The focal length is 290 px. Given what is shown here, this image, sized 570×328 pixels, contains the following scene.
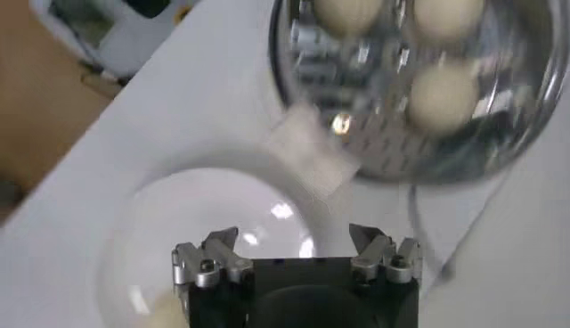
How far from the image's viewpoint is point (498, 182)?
54.3cm

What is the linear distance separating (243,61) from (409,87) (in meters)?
0.250

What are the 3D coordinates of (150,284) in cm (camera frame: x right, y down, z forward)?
(-20.0, 16.9, 42.6)

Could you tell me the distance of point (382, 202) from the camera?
504mm

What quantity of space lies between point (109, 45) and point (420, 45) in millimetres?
913

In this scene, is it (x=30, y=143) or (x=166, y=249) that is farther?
(x=30, y=143)

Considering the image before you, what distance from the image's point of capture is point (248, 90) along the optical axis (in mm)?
457

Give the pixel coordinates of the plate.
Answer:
[206,232]

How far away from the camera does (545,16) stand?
306mm

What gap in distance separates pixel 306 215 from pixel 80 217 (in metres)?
0.330

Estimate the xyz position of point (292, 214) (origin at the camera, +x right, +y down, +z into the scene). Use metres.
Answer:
(0.009, 0.069, 0.453)

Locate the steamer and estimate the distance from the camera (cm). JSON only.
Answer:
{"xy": [499, 126], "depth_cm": 31.3}

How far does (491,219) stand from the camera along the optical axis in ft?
1.770

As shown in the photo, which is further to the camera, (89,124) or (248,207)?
(89,124)

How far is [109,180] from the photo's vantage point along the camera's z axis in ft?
1.368

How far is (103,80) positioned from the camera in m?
1.025

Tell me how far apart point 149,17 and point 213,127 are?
0.662 metres

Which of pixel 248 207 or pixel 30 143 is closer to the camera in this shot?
pixel 248 207

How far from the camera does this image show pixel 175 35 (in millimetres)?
434
